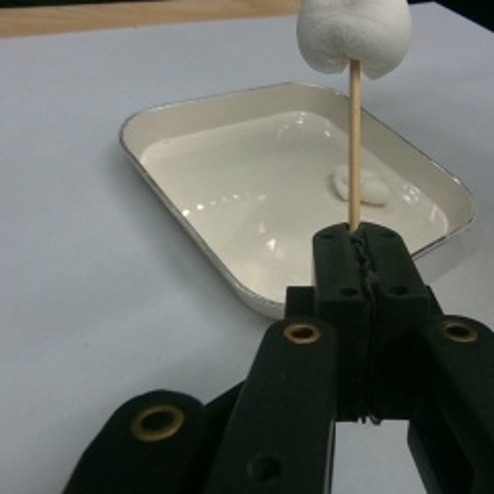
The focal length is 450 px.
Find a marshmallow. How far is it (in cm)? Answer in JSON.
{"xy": [357, 29], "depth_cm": 11.9}
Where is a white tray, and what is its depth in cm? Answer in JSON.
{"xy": [235, 153], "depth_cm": 25.5}
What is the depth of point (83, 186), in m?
0.214
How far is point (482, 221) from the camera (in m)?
0.265
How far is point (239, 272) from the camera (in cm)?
19.5
